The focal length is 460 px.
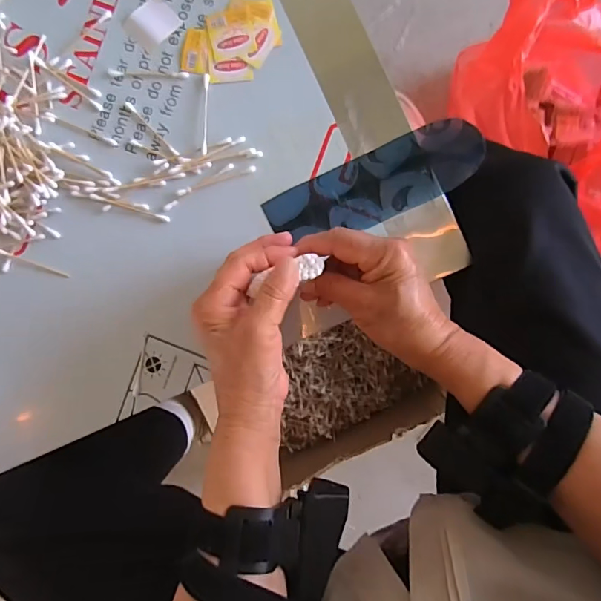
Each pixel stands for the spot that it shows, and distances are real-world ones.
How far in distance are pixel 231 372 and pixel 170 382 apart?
134 millimetres

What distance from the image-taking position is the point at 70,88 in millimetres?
399

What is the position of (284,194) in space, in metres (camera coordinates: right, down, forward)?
(-0.014, -0.095, 0.400)

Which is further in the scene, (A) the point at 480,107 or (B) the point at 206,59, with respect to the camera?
(A) the point at 480,107

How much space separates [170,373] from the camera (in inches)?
16.39

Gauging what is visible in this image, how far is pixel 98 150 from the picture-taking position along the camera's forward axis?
15.84 inches

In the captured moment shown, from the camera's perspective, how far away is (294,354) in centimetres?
81.2

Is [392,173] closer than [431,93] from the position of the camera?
Yes

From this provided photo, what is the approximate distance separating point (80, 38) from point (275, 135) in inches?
8.00

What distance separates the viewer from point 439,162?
388 millimetres

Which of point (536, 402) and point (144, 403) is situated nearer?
point (536, 402)

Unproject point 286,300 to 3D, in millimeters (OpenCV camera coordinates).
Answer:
(-9, -1, 316)

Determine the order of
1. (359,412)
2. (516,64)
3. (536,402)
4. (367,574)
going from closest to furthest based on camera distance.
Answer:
(536,402)
(367,574)
(516,64)
(359,412)

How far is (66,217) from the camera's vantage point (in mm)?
409

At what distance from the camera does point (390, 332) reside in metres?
0.321

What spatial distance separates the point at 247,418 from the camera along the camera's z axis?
30.2 cm

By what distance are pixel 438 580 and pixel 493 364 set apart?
0.135 meters

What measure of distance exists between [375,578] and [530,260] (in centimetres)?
25.0

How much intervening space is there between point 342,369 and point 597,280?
1.659ft

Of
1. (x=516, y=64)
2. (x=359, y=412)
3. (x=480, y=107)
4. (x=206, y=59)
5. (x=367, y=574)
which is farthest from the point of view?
(x=359, y=412)

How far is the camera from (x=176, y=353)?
415mm

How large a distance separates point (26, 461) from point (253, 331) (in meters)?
0.287

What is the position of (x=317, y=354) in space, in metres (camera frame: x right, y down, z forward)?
(0.029, 0.091, 0.809)
